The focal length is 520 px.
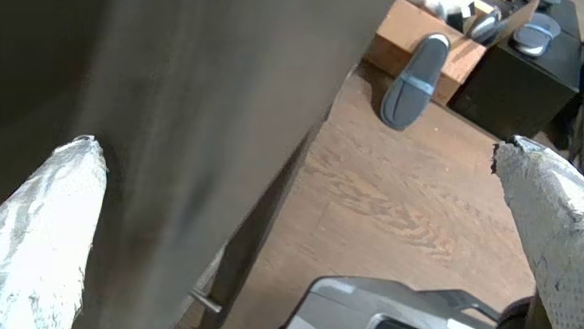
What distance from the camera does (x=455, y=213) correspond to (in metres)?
1.316

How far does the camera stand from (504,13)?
1611 millimetres

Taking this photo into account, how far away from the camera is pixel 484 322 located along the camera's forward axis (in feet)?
2.640

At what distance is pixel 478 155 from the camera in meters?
1.542

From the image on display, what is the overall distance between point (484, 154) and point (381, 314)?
0.954 m

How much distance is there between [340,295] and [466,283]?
553 millimetres

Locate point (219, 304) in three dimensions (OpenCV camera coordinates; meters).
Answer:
(-0.108, 0.210, 0.765)

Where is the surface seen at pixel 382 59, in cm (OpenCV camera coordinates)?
(26.4, -31.1, 156.9)

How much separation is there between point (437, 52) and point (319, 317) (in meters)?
0.971

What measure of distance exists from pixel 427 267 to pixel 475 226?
0.777 ft

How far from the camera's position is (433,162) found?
143.1cm

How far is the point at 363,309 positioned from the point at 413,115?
2.802ft

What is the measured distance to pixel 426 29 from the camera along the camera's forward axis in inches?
59.32

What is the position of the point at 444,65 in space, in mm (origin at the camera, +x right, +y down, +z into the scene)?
(421, -274, 1481)

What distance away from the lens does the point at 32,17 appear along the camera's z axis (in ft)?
1.291

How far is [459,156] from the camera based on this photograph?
4.940 ft

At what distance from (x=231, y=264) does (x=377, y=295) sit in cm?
21.7

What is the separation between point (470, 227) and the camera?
1.306 meters
